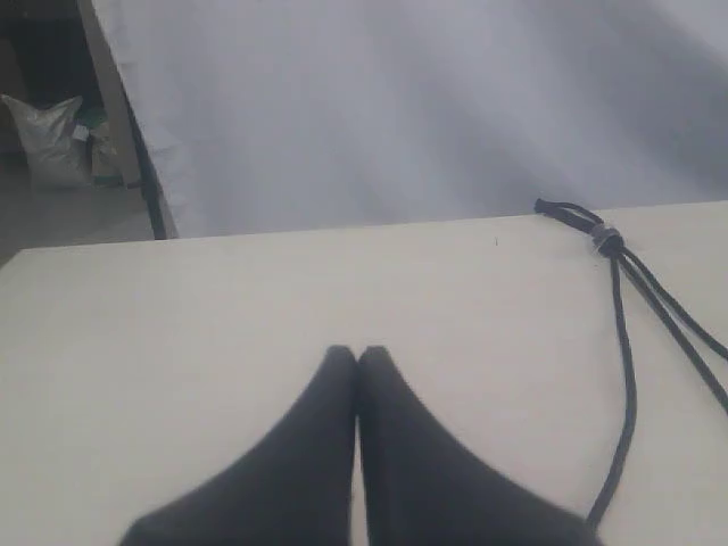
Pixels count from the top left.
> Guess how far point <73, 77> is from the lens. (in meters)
3.384 m
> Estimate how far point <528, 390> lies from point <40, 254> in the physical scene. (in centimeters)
55.5 cm
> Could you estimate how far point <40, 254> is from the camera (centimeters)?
65.0 cm
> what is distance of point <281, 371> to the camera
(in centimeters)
43.7 cm
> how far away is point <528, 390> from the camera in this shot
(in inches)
15.9 in
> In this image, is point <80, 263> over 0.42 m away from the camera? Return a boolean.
True
